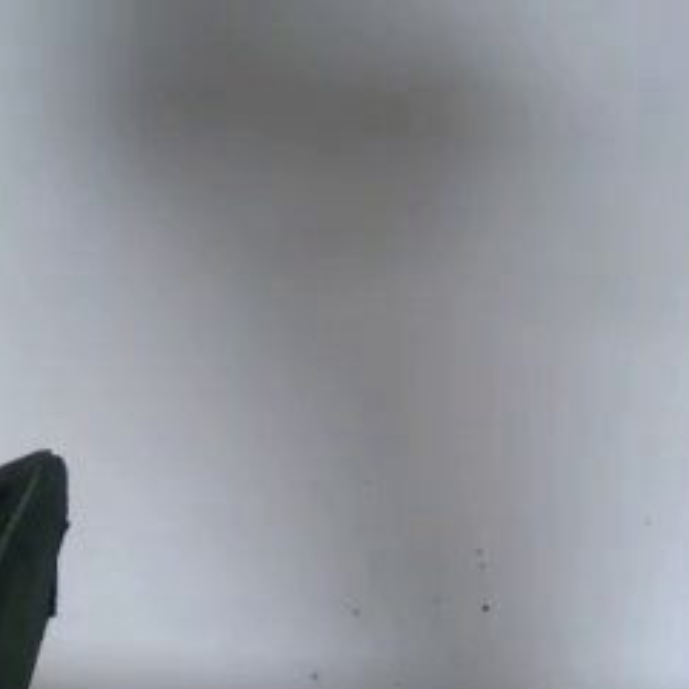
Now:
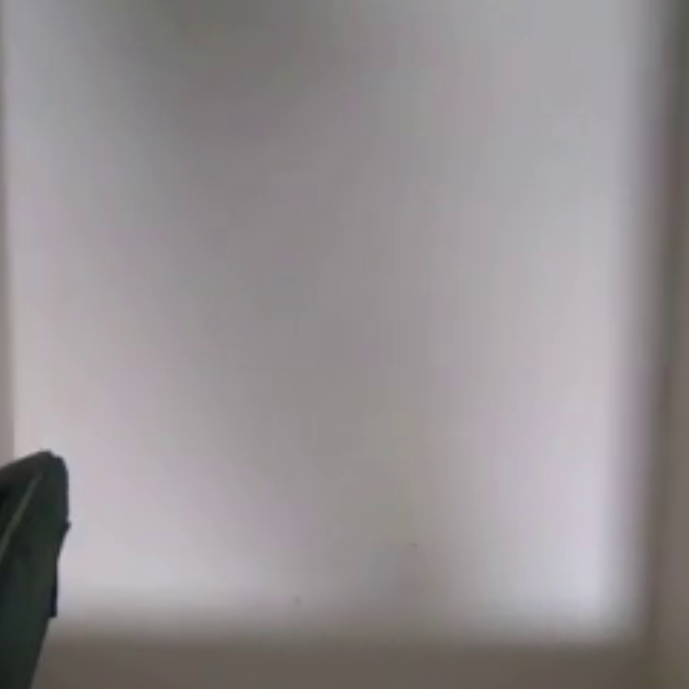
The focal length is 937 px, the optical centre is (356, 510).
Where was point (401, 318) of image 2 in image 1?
[482, 261]
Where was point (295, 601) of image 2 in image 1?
[314, 679]
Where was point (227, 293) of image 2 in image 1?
[220, 218]
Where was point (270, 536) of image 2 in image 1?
[278, 582]
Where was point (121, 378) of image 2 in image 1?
[62, 345]
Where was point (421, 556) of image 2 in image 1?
[502, 617]
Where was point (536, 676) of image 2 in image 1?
out of view
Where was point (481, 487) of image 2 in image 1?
[596, 517]
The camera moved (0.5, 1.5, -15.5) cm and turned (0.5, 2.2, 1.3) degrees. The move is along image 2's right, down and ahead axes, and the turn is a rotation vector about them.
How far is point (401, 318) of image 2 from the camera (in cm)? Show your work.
In image 1: (482, 261)
Lens distortion: small
Without the rotation = (482, 261) rotated by (-0.5, -2.2, -1.3) degrees = (440, 268)
Parallax in y = 268 - 318 = -50 px
Pixels from centre = 268 - 510 = -242 px
Depth = (focal length * move down - pixels from centre * move ahead) / parallax = (937 * 1.5 - (-242) * (-15.5)) / (-50) = (1405.5 - 3751) / (-50) = -2345.5 / (-50) = 46.9 cm
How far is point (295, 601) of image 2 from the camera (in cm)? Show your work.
In image 1: (314, 679)
Lens distortion: small
Without the rotation = (314, 679) rotated by (-0.5, -2.2, -1.3) degrees = (282, 689)
Parallax in y = 689 - 601 = 88 px
Pixels from centre = 689 - 510 = 179 px
Depth = (focal length * move down - pixels from centre * move ahead) / parallax = (937 * 1.5 - 179 * (-15.5)) / 88 = (1405.5 - (-2774.5)) / 88 = 4180 / 88 = 47.5 cm
